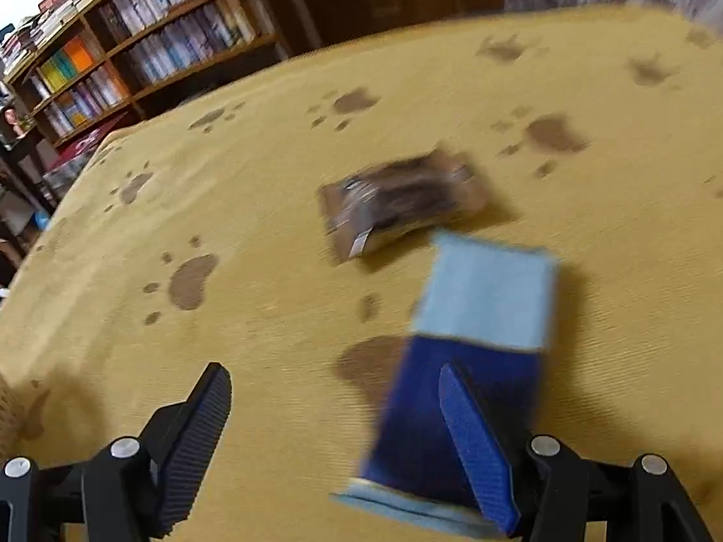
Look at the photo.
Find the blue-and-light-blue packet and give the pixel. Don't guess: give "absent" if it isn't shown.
(474, 337)

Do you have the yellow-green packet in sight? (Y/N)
N.

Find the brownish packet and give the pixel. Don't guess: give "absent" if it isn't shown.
(403, 204)

